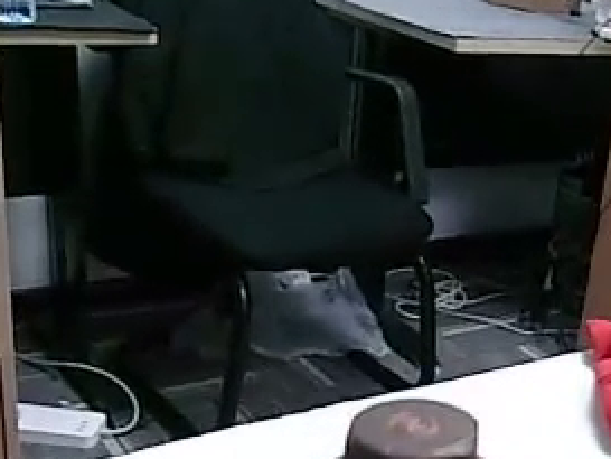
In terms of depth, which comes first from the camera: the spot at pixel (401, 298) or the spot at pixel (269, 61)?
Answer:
The spot at pixel (269, 61) sits closer.
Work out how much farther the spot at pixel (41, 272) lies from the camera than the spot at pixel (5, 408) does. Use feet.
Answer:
The spot at pixel (41, 272) is farther by 3.4 feet.
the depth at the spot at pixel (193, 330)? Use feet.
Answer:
I'd estimate 7.9 feet.
